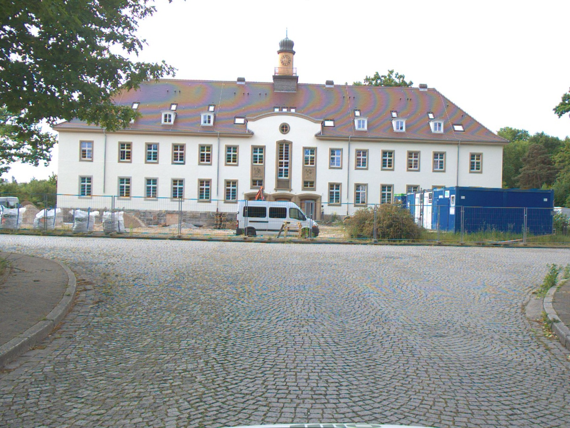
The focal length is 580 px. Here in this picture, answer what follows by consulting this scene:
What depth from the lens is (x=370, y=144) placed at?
65.1 meters

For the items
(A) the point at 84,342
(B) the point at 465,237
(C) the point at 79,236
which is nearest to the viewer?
(A) the point at 84,342

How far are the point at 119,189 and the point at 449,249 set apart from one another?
157 ft

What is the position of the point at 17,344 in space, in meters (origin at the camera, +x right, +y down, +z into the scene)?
(-2.93, 1.36, 6.41)

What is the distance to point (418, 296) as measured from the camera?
10550 mm

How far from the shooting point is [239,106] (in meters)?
68.7

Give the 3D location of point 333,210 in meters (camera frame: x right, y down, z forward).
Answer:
(5.53, -0.35, 65.11)

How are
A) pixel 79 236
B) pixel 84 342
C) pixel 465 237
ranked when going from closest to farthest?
pixel 84 342
pixel 79 236
pixel 465 237

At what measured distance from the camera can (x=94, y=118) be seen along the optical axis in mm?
12904

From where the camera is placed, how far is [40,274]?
12.7 metres

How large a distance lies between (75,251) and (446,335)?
15968 millimetres

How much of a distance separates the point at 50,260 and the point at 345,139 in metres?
51.5

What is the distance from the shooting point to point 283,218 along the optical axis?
36555 mm

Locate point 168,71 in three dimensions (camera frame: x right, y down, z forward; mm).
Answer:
(-2494, -2910, 12387)

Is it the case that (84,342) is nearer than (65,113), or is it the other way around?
(84,342)

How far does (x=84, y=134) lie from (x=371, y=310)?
6148cm

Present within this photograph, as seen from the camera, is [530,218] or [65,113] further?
[530,218]

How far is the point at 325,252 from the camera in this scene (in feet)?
70.8

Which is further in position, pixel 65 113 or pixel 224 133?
pixel 224 133

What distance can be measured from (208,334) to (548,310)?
5657 millimetres

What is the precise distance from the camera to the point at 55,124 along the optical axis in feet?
42.1

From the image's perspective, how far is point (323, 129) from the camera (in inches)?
2575

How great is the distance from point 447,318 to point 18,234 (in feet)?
74.8
